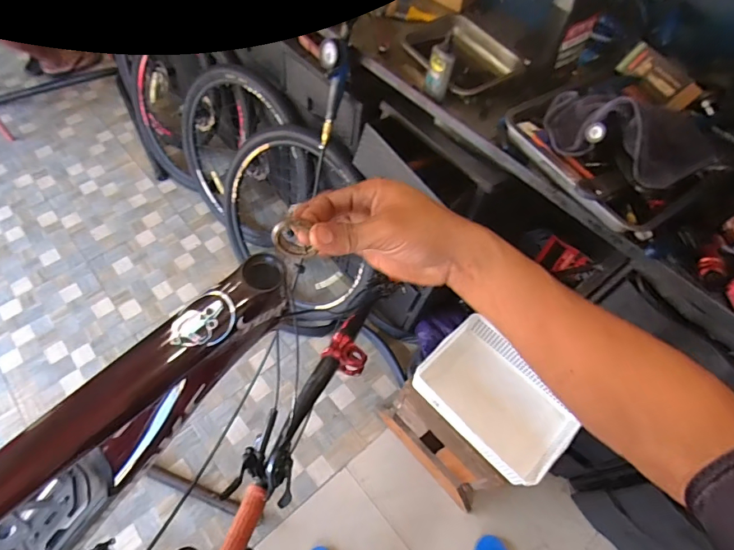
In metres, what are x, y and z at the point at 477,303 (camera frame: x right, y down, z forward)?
(0.089, 0.023, 0.364)

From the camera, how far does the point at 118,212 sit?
1.740 metres

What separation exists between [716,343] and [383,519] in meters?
0.940

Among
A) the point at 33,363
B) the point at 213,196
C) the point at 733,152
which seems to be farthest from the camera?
the point at 213,196

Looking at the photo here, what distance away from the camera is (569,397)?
1.159 ft

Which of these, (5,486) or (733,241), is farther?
(733,241)

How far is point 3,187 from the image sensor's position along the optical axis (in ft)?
5.657

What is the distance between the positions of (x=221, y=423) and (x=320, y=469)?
1.131 ft

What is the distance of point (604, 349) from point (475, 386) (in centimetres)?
74.8

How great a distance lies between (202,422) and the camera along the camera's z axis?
1.340 metres

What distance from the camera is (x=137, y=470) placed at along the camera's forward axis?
454 millimetres

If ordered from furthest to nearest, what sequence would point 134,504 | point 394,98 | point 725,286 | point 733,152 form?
point 134,504 > point 394,98 > point 733,152 > point 725,286

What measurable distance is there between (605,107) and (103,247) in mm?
1706

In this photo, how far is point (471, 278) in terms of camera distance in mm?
354

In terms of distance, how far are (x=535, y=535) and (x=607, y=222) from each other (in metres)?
1.025

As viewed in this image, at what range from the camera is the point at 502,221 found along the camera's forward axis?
4.974 ft

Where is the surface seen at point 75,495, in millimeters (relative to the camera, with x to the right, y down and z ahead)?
(-317, 240, 445)

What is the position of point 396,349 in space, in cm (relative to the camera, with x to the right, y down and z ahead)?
(10.0, 26.7, 157.0)

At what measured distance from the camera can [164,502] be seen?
120.0cm

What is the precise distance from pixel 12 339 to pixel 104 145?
978 millimetres

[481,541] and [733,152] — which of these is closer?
[733,152]

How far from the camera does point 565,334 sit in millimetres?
334

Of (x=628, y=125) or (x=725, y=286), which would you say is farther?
(x=725, y=286)
